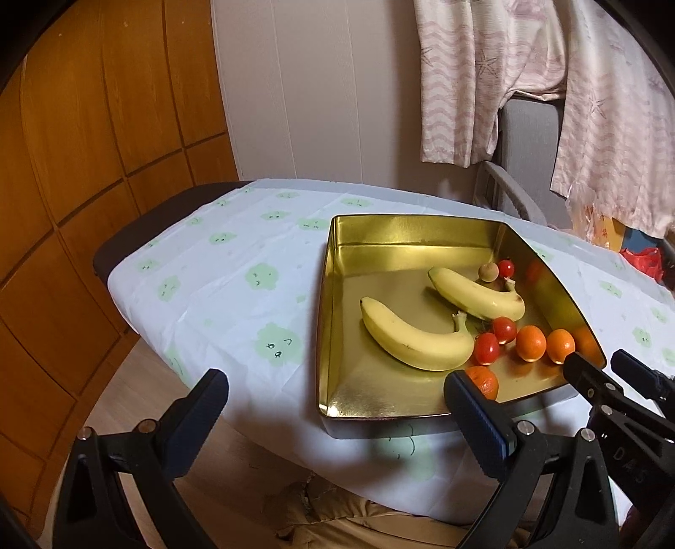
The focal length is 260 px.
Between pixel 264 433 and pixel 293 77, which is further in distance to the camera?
pixel 293 77

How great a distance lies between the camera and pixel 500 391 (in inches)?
7.68

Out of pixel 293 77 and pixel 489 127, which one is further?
pixel 293 77

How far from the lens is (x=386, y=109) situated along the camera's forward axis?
100.7cm

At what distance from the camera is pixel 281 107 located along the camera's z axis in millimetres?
1131

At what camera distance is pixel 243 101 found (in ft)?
3.715

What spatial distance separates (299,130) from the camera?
120.8 cm

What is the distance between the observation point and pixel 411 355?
212 millimetres

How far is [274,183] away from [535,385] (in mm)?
767

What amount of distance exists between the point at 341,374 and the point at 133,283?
1.463 feet

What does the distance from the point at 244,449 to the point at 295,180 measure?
0.839 m

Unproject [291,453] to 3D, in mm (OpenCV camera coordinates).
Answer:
(-38, 139, 193)

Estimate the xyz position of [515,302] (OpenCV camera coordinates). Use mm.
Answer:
(203, 10, 241)

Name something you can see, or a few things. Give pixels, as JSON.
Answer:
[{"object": "tray", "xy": [333, 321]}]

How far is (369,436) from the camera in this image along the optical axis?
178mm

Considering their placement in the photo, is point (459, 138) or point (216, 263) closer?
point (216, 263)

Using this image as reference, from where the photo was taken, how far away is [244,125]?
1.247 metres

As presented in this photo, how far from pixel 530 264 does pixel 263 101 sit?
150.2cm
